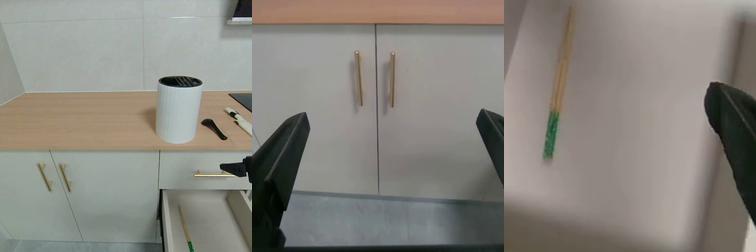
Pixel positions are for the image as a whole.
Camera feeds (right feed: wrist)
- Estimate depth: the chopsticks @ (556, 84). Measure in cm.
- 59.5 cm
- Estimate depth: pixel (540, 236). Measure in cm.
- 57.6 cm
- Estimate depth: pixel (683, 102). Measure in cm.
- 60.7 cm
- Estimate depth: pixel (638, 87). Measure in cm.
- 60.5 cm
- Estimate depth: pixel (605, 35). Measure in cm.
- 59.6 cm
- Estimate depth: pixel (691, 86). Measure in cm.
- 60.9 cm
